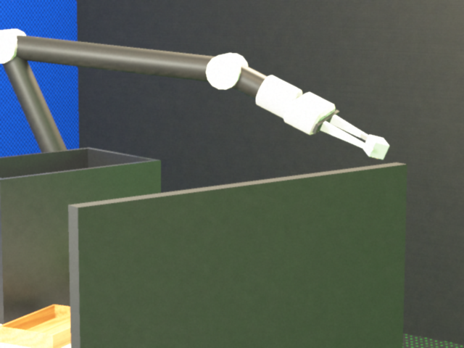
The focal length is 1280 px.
distance from camera to the cube near (377, 146) (feet)	6.9
the surface at (88, 195) ↔ the cube near (377, 146) distance (feet)	1.6
depth of the surface at (60, 48) (feet)	7.3
the surface at (216, 200) ↔ the tray near (39, 328) distance (feet)	1.6
the surface at (216, 200) depth (feet)	5.1
the surface at (3, 273) distance from the surface at (158, 164) (feet)	1.1
camera depth of the tray near (39, 328) (feet)	6.2
